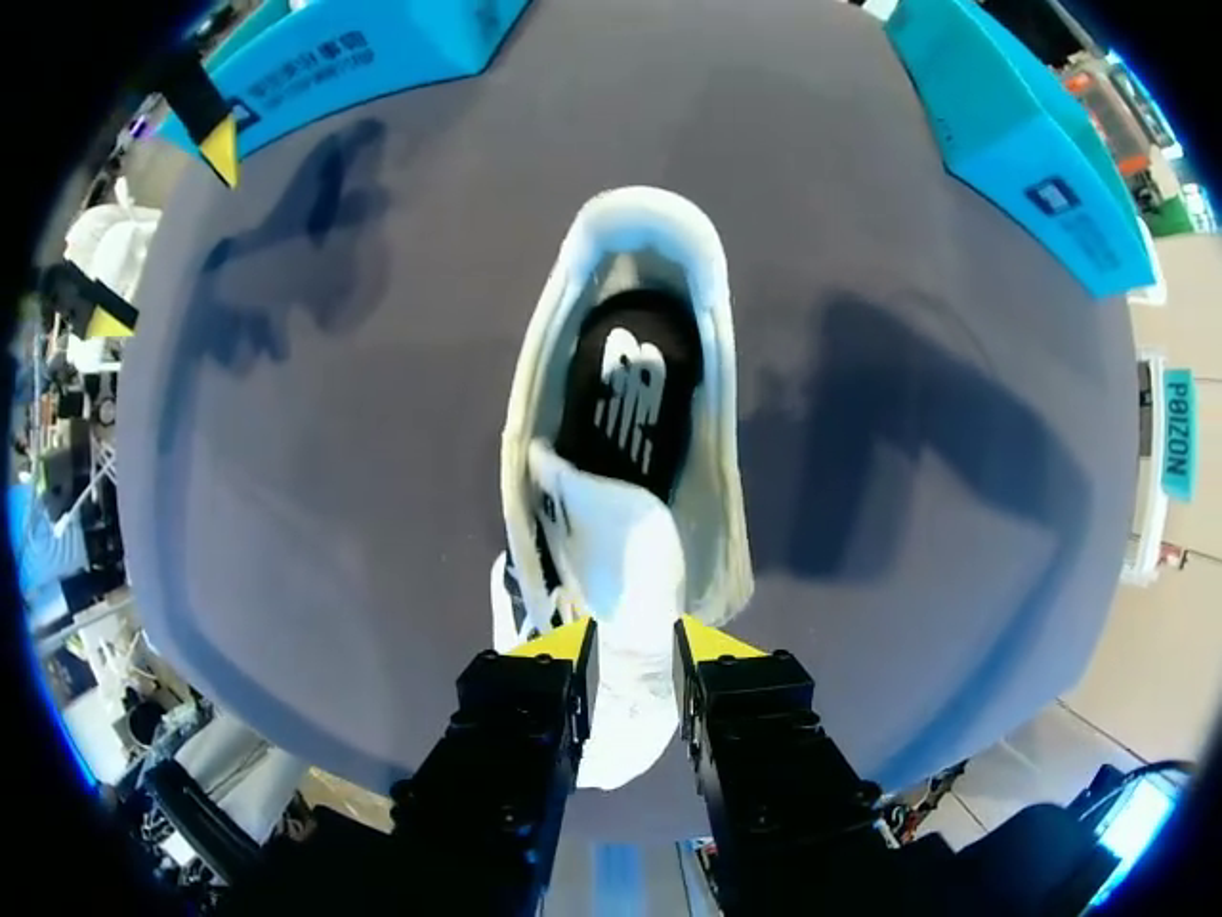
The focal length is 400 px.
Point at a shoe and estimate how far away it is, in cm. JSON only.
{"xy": [634, 310], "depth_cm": 16.8}
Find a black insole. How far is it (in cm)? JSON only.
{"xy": [638, 363], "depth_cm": 17.1}
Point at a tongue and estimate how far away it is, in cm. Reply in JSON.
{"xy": [613, 535], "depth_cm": 10.6}
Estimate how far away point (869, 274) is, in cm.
21.2
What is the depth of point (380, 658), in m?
0.22
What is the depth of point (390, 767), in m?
0.23
